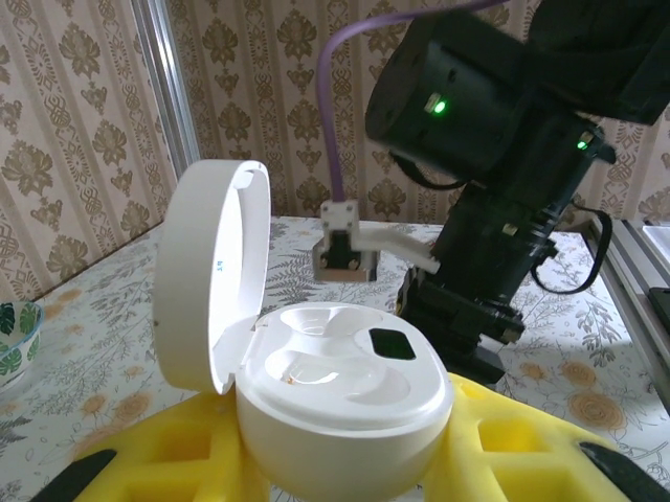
How far into the scene is the spot at (109, 177), counting from the camera?
Options: 39.6 centimetres | 65.8 centimetres
65.8 centimetres
At what distance from the camera does the spot at (505, 360) appear?
Options: 21.2 centimetres | 38.3 centimetres
38.3 centimetres
I'd like the distance from the camera to the spot at (88, 455).
Options: 6.0 centimetres | 3.5 centimetres
6.0 centimetres
